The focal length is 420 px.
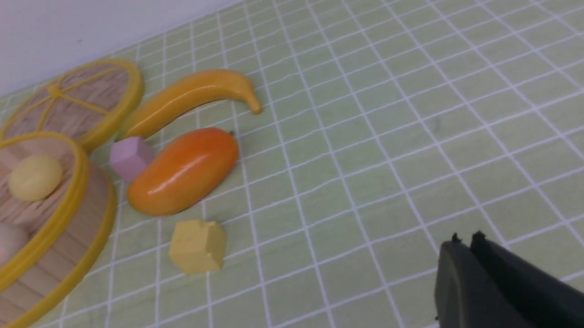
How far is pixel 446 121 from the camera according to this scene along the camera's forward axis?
1.360ft

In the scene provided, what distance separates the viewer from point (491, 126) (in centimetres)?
39.4

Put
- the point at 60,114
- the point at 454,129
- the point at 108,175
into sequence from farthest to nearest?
the point at 60,114, the point at 108,175, the point at 454,129

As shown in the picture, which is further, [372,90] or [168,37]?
[168,37]

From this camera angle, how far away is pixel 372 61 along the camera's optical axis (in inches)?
20.21

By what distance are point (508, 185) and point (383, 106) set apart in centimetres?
15.7

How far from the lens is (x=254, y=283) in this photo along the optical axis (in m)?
0.361

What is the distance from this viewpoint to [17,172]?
18.39 inches

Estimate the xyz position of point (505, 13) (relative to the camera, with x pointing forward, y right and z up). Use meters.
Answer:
(0.494, 0.254, 0.180)

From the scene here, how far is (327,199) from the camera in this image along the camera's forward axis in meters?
0.396

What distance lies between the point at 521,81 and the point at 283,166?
257mm

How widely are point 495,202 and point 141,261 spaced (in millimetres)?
333

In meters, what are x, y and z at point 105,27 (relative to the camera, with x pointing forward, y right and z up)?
(0.728, -0.319, 0.234)

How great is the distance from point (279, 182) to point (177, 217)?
0.113 m

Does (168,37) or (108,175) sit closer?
(108,175)

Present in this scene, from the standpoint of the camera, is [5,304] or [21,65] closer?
[5,304]

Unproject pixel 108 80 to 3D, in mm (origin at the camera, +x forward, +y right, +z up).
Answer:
(633, -274, 125)

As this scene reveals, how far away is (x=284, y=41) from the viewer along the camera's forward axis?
601 mm

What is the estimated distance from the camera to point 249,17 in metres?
0.677

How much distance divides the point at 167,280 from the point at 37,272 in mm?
118

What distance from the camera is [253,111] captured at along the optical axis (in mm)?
509

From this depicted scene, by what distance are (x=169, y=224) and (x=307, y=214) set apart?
0.151 metres

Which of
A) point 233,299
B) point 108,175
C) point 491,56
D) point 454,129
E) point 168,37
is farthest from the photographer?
point 168,37
